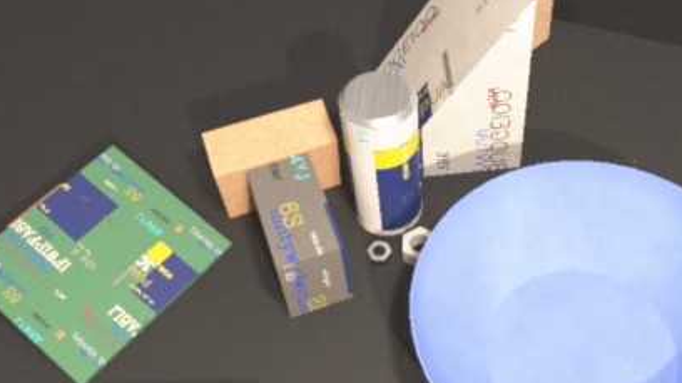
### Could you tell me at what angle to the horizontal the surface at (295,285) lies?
90°

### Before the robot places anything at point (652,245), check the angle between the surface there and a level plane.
47°

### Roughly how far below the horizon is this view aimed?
52°

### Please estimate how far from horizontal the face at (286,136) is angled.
11°

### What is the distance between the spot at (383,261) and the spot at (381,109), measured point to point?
13cm

